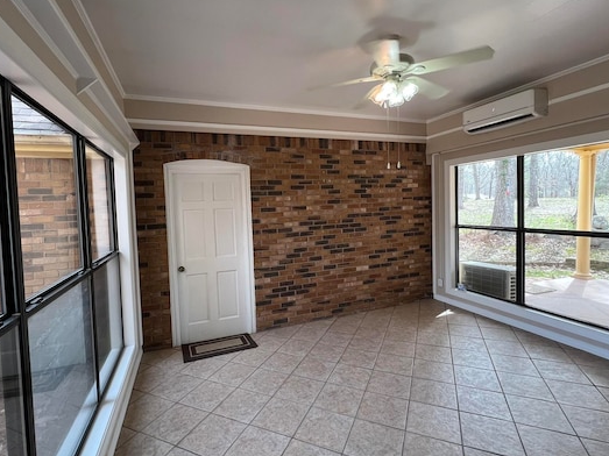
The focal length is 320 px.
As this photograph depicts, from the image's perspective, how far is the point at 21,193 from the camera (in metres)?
1.29

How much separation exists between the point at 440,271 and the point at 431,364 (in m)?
2.03

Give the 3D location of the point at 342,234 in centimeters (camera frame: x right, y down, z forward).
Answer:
(51, 8, 424)

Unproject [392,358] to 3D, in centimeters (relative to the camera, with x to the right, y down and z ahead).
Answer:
(85, 125, 310)

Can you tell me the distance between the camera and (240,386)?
8.89ft

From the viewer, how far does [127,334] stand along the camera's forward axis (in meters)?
3.07

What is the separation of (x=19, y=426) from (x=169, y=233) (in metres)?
2.35

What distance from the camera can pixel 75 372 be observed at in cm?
185

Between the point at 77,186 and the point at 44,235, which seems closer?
the point at 44,235

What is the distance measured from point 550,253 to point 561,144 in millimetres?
1163

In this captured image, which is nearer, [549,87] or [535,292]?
[549,87]

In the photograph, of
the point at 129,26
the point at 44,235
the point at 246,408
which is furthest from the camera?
the point at 246,408

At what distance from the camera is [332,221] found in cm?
416

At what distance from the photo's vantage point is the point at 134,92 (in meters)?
3.04

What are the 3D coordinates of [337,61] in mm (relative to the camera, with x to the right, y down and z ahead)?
(258, -1332, 2471)

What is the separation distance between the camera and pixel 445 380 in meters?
2.72

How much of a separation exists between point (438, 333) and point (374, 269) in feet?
3.79

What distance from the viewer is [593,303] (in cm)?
321

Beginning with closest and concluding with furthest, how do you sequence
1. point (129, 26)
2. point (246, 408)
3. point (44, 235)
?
point (44, 235) → point (129, 26) → point (246, 408)

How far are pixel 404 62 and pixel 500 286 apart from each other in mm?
3078

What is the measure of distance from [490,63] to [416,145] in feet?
6.40

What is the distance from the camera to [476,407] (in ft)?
7.76
